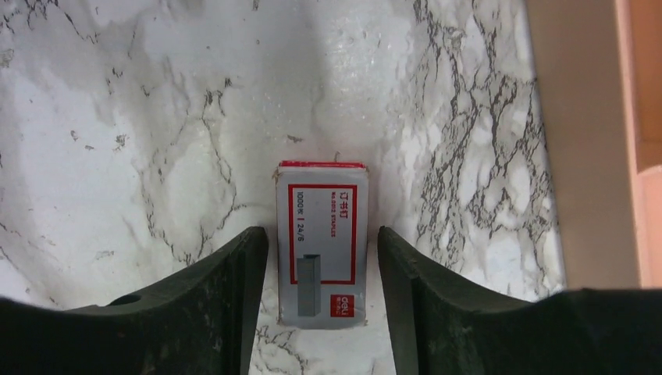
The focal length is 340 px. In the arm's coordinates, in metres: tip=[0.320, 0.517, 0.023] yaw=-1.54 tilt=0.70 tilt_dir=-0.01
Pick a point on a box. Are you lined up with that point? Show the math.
Box: pixel (320, 187)
Where the gripper would land, going straight down: (321, 232)
Offset right in the image ≈ 0.001 m
Offset up in the image ≈ 0.022 m
Image right, in the arm's axes = (cos(yaw), sin(yaw)) = (cos(-1.54), sin(-1.54)) = (0.031, -1.000)
Image up, in the arm's axes = (-sin(yaw), cos(yaw)) = (1.000, 0.031)
Move = offset right · image right + offset up · image up = 0.001 · (0.031, -1.000) + 0.022 · (1.000, 0.031) = (0.022, 0.000) m
Goal = tip + move = (0.320, 0.517) + (0.022, 0.000) = (0.342, 0.517) m
Distance to move = √(0.022² + 0.000²) = 0.022 m
Lined up (within 0.02 m)? 0.022 ≥ 0.02, so no
